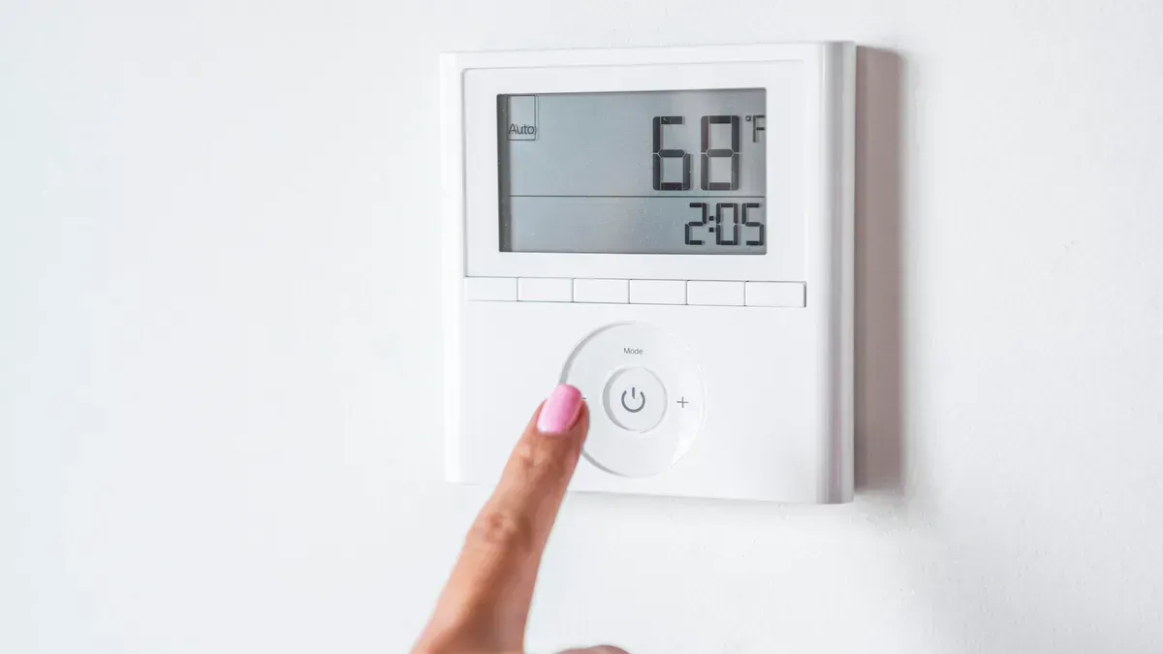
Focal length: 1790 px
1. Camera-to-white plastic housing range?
47.8cm
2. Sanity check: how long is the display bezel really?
9.2cm
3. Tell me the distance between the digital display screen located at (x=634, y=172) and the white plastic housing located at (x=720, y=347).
5.2cm
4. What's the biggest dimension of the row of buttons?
9.1cm
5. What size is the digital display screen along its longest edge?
7.1cm
